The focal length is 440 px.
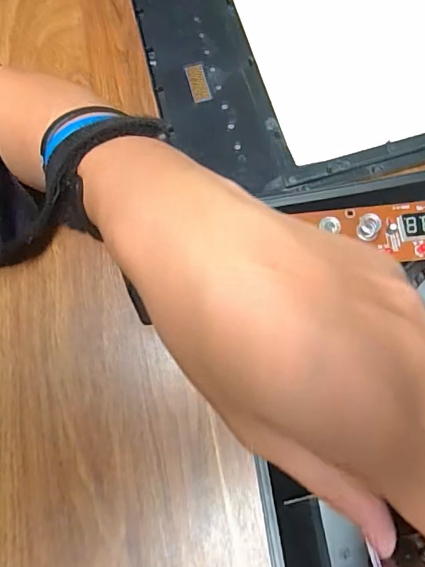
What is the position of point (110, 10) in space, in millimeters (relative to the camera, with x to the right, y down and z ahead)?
(-104, -282, 436)

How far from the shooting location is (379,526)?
0.168 m

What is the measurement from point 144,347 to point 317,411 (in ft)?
0.729

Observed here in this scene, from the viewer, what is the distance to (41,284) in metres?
0.358

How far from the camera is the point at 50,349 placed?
344 millimetres

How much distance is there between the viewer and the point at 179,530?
301mm

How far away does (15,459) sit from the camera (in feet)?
1.076

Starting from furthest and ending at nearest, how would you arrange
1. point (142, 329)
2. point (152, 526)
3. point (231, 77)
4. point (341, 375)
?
point (231, 77), point (142, 329), point (152, 526), point (341, 375)

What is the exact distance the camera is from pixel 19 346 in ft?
1.143

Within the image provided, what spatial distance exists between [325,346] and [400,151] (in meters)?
0.265

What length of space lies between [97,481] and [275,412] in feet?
0.695

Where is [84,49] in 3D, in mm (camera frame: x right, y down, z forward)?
(-121, -225, 413)

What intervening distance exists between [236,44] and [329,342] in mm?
364

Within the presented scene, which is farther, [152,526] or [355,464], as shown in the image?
[152,526]

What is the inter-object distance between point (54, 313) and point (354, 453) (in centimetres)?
27.2

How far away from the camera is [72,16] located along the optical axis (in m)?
0.442

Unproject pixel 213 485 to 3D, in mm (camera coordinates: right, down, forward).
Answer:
(4, 124, 304)

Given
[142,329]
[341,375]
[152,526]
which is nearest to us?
[341,375]

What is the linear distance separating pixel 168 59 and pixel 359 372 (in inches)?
14.80

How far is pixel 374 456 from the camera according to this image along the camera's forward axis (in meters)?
0.126

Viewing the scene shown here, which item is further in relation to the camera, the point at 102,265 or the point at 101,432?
the point at 102,265

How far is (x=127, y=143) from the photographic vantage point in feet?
0.671
